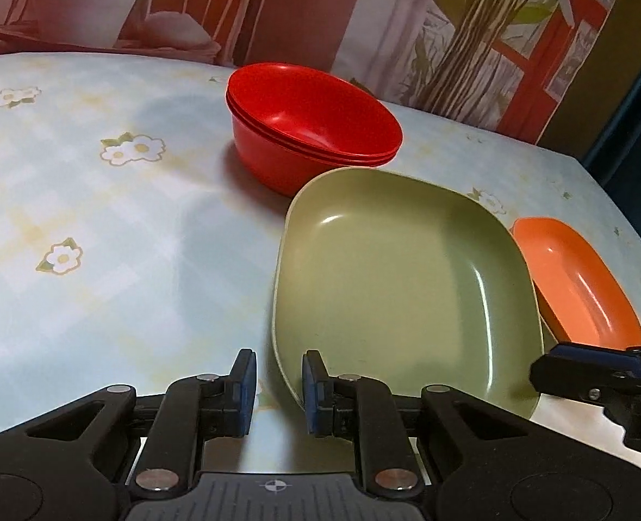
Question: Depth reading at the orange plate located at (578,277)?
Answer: 32.4cm

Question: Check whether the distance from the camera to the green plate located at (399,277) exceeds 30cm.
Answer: No

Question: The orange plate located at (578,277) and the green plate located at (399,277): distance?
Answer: 21.9cm

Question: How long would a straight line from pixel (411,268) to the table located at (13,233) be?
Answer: 22.9cm

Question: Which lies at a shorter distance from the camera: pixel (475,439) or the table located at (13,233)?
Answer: Pixel (475,439)

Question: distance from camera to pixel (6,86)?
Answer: 26.1cm

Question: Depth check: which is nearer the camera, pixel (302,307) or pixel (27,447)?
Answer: Pixel (27,447)

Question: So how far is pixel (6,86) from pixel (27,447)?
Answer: 36.2cm

